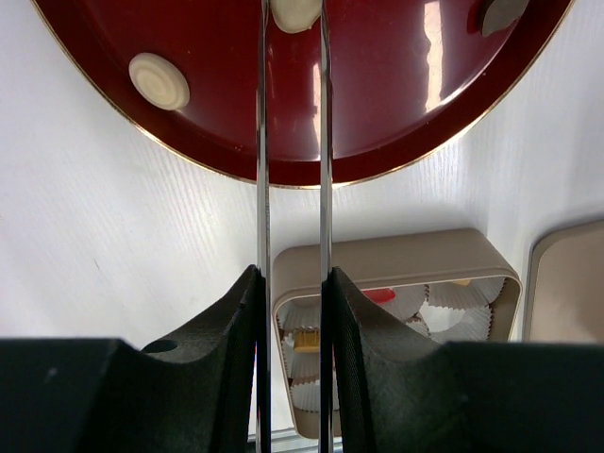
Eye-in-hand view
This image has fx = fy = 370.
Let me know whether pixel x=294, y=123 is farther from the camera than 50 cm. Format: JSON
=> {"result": false}
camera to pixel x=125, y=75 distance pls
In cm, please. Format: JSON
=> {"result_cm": 22.6}
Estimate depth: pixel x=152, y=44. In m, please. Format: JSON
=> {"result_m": 0.223}
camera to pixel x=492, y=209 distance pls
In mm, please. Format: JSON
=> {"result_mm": 297}
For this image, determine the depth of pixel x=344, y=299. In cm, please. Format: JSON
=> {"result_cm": 10.8}
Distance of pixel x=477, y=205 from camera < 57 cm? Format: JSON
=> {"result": true}
